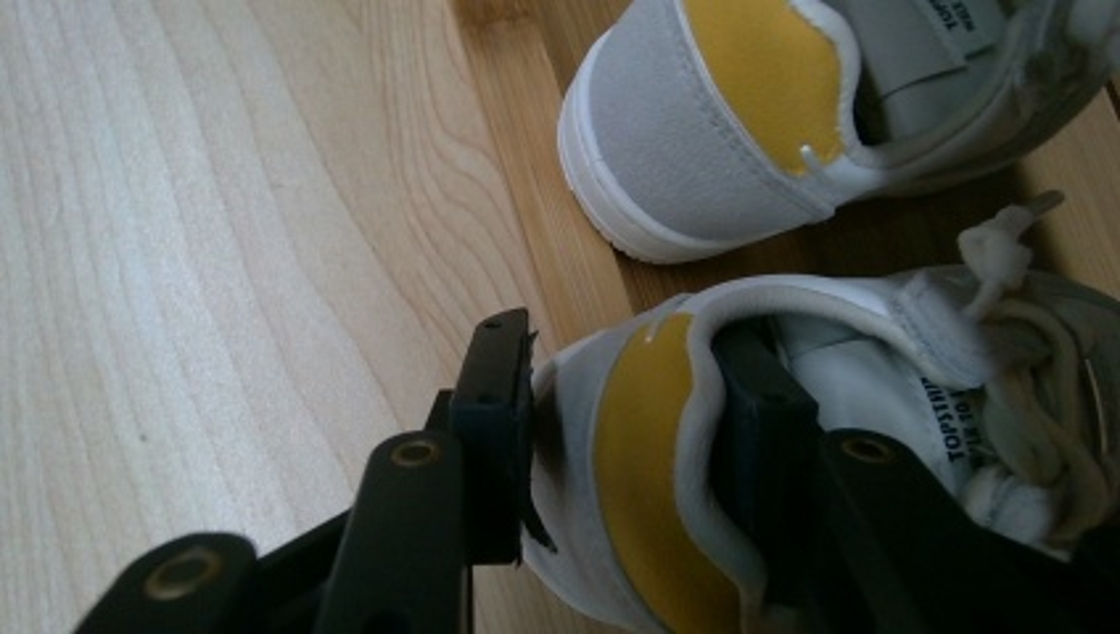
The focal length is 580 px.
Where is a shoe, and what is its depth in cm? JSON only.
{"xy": [759, 112], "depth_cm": 10.1}
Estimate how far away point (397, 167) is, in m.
0.149
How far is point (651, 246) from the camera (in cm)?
13.8
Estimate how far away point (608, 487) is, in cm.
7.9
